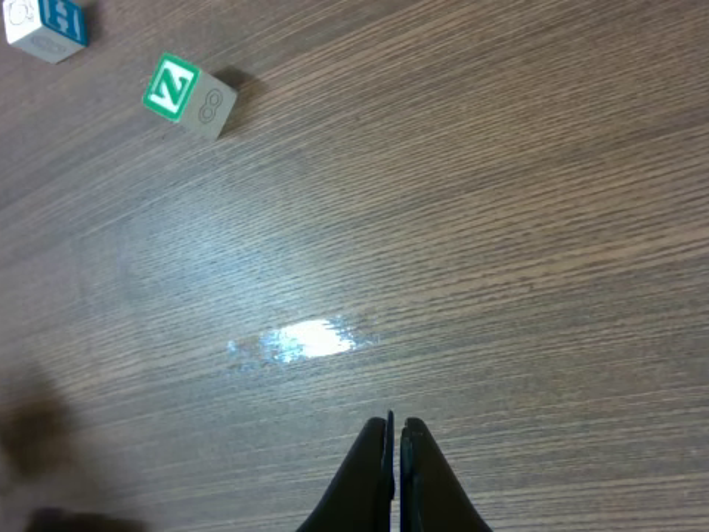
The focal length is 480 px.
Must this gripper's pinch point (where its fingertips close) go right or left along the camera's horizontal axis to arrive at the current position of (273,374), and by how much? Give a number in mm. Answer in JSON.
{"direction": "left", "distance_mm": 49}

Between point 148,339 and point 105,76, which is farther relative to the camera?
point 105,76

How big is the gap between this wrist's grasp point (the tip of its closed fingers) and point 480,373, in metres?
0.129

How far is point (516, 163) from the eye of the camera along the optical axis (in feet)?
0.697

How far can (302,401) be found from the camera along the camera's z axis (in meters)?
0.248

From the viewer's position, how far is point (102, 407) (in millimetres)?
303

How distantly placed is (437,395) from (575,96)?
14.9 cm

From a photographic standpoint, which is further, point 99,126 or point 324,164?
point 99,126

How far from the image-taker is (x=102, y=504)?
0.297 m

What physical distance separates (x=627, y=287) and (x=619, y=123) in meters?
0.071

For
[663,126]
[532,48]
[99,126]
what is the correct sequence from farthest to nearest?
[99,126]
[532,48]
[663,126]

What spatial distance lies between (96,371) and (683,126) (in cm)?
34.0

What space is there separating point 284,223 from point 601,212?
0.156 m

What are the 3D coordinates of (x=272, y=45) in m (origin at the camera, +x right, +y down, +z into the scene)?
(-0.045, -0.123, 0.270)

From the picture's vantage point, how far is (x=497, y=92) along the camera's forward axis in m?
0.218

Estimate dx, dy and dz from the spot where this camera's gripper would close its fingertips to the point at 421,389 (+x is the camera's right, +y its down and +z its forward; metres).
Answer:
(0.024, 0.023, 0.129)

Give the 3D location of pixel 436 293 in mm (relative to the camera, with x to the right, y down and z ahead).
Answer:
(39, 13, 223)

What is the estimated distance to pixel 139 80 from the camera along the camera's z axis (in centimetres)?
30.9

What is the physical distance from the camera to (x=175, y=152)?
293mm

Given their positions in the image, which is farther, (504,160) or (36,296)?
(36,296)

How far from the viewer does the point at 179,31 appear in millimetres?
298

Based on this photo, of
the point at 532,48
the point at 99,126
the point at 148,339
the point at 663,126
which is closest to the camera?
the point at 663,126

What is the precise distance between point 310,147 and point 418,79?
66 millimetres

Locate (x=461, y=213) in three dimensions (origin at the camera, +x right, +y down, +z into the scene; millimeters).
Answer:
(51, -25, 221)

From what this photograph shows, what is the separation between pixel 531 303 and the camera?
0.206 meters

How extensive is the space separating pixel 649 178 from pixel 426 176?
97 mm

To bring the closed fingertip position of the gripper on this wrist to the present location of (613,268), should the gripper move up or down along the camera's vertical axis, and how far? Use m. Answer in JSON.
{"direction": "up", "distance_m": 0.034}
